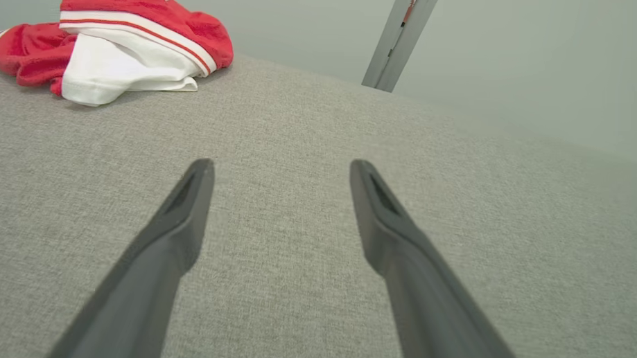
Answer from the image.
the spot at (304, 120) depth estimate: 328 millimetres
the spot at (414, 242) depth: 81 millimetres
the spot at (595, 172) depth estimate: 454 millimetres
